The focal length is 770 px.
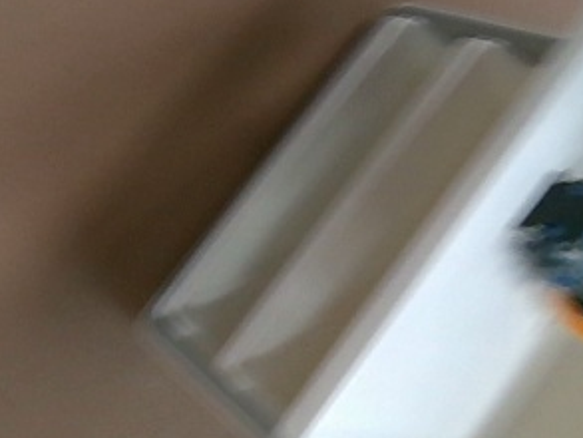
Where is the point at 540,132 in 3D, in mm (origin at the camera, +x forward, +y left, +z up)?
(372, -115, 41)

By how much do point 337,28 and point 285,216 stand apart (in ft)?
0.428

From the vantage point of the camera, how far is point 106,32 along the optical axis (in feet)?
1.295

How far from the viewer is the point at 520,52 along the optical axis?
0.449 m

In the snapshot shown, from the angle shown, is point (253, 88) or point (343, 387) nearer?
point (343, 387)

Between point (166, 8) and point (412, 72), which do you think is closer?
point (166, 8)

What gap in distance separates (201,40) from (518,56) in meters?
0.181

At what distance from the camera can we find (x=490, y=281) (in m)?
0.412

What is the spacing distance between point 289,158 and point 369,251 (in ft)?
0.281

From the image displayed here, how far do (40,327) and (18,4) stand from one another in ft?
0.607

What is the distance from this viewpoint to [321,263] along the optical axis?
1.502 feet

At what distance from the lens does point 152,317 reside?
0.475 m

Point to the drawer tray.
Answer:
(466,369)

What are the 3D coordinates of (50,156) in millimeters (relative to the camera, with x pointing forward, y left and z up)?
(399, 128, 33)

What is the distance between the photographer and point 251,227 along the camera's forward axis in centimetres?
49.8

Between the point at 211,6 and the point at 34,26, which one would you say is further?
the point at 211,6

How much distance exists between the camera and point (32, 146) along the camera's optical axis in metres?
0.390

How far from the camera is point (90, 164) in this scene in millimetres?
419
